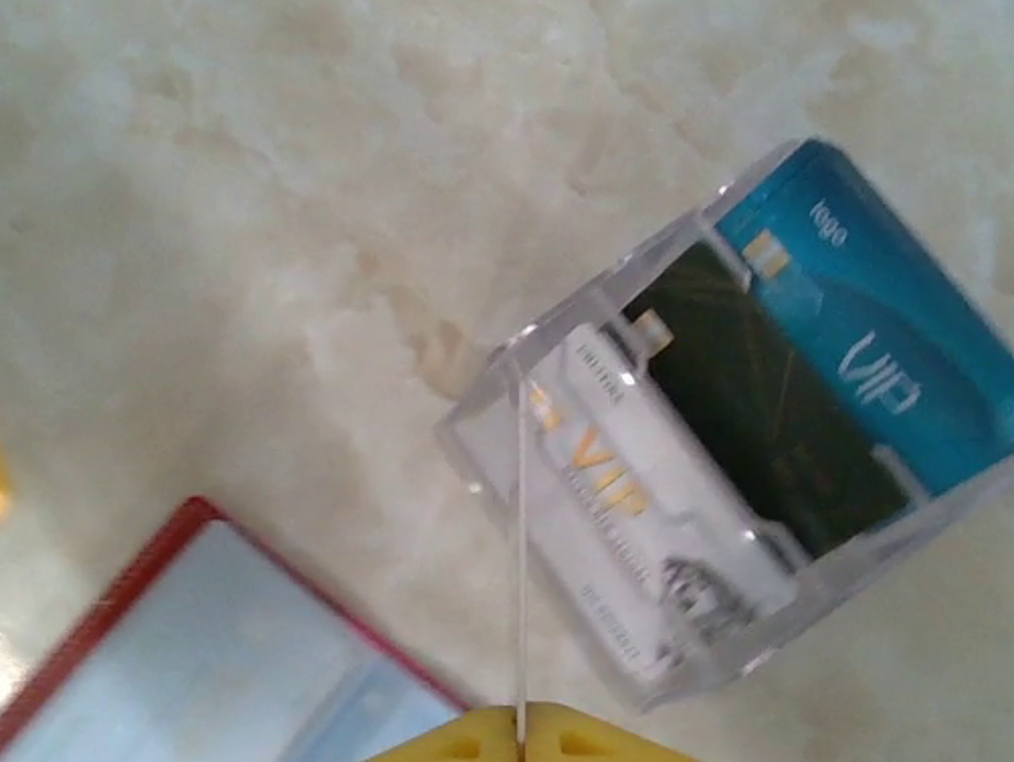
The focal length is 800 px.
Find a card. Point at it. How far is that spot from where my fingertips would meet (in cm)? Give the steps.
Where the fingertips would meet: pixel (516, 747), depth ≈ 9.3 cm
Card: pixel (774, 427), depth ≈ 20.6 cm
Ahead = object depth - fingertip depth = 20.6 - 9.3 = 11.3 cm
Right of the fingertips ≈ 6.8 cm
Down from the fingertips ≈ -4.0 cm
Distance = √(ahead² + right² + down²) = √(11.3² + 6.8² + (-4.0)²) = 13.8 cm
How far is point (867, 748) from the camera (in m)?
0.235
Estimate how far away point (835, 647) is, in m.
0.241
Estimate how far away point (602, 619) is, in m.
0.226
